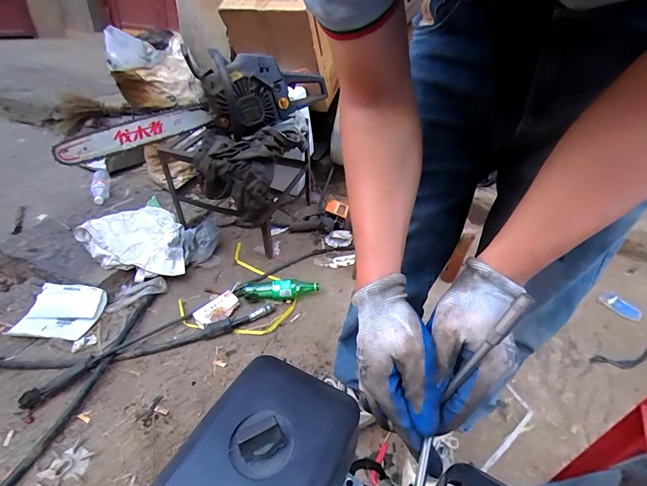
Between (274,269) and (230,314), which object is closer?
(230,314)

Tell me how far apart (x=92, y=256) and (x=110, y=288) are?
14.9cm

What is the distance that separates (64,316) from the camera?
1033mm

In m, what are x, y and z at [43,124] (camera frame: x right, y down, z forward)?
(-1.608, -0.677, 1.958)

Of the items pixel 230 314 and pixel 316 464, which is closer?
pixel 316 464

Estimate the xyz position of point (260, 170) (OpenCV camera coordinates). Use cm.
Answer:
(-17.7, -20.3, 96.0)

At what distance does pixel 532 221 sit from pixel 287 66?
1.024m

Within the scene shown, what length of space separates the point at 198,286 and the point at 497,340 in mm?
1018

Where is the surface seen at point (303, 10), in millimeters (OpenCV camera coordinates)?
(-61, -711, 1042)

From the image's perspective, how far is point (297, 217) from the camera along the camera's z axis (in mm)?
1369

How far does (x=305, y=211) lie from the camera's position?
1393 mm

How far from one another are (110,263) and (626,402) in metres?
1.504

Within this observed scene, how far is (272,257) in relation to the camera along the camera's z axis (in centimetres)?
121.3

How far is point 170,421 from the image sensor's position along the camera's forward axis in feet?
2.669

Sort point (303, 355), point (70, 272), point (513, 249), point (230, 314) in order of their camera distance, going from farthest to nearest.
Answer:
point (70, 272)
point (230, 314)
point (303, 355)
point (513, 249)

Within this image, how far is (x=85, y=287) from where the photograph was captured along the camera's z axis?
3.576ft

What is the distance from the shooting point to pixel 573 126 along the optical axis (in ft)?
1.043

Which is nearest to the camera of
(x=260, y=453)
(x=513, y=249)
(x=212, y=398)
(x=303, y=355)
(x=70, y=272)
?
(x=260, y=453)

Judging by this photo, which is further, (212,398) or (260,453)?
(212,398)

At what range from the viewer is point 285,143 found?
1.005 m

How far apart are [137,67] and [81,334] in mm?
901

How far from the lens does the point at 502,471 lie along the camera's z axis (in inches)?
29.79

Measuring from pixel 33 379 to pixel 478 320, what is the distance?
111.8cm
